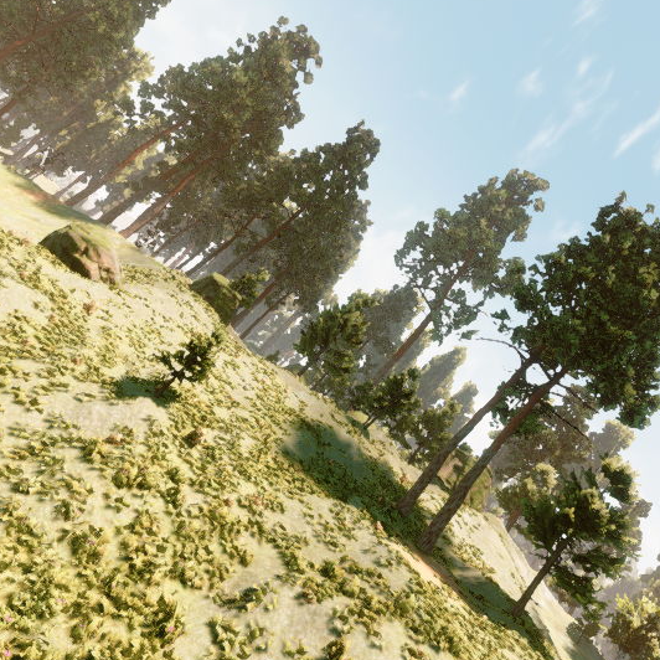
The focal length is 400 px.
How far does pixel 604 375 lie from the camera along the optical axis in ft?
68.8

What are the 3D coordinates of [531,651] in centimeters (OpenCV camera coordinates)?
(775, 1229, 1508)

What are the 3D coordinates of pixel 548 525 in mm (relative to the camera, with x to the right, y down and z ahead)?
(9738, 8630, 17244)

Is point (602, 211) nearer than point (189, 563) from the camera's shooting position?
No

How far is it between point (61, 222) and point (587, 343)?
48.1 meters

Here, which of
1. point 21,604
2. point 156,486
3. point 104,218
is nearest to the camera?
point 21,604

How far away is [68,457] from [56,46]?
68787 millimetres

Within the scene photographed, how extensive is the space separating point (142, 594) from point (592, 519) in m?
17.8

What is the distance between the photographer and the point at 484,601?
17.9 metres

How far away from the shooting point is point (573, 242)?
23.6m

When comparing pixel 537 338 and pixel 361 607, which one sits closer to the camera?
pixel 361 607

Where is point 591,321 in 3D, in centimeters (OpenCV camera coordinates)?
(1362, -43, 1982)

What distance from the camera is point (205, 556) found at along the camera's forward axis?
11188 mm

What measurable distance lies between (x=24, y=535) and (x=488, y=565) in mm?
26204

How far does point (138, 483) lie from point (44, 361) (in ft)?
21.8

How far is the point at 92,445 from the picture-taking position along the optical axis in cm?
1247

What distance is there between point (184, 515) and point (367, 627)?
19.5ft

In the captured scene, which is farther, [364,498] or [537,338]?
[537,338]

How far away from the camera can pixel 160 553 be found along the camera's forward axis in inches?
415

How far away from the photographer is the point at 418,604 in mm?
12241

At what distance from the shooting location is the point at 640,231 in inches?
930

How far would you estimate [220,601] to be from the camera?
33.7 ft

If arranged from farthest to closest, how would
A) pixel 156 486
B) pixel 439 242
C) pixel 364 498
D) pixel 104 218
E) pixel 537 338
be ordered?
pixel 439 242 > pixel 104 218 > pixel 537 338 > pixel 364 498 > pixel 156 486
